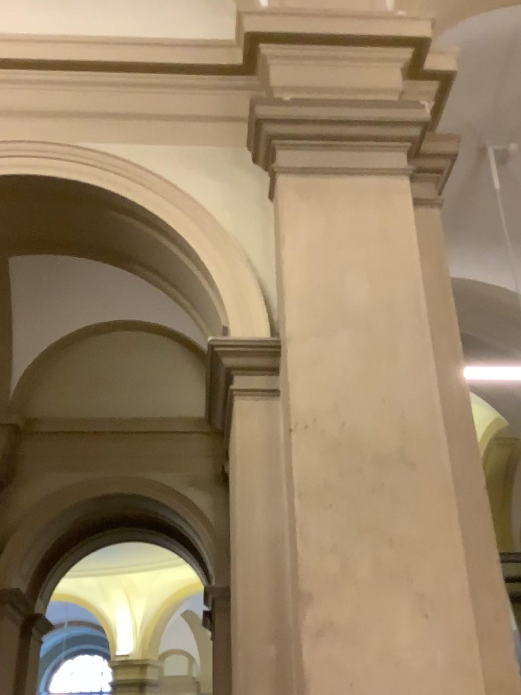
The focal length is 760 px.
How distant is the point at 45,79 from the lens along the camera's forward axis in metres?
3.53

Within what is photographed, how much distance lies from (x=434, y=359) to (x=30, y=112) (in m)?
2.12

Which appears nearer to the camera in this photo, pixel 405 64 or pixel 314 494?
pixel 314 494

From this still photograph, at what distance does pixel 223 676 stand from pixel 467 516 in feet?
3.23

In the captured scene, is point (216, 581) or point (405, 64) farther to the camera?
point (405, 64)

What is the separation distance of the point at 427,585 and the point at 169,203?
187 centimetres

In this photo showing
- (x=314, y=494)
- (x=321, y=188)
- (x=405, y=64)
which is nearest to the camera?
(x=314, y=494)

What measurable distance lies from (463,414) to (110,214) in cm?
174

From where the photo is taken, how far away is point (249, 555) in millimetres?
2567

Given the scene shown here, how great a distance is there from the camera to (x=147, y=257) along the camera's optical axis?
3.53m

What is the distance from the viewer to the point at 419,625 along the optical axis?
2299 mm

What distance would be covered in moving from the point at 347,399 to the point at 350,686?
927mm

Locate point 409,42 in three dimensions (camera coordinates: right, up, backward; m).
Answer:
(0.68, 1.39, -3.56)

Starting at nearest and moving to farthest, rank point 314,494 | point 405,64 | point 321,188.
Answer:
point 314,494 < point 321,188 < point 405,64

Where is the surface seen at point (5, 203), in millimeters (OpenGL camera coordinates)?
(-1140, 644, -3421)

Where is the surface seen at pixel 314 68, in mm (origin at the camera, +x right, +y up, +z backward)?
(239, 1234, -3439)

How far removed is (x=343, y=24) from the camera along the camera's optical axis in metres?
3.45

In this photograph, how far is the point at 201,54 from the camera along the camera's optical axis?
141 inches

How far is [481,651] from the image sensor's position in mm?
2443

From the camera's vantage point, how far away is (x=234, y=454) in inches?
110

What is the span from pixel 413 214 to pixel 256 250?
2.22ft

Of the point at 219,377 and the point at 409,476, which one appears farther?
the point at 219,377

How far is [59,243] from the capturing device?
3704mm
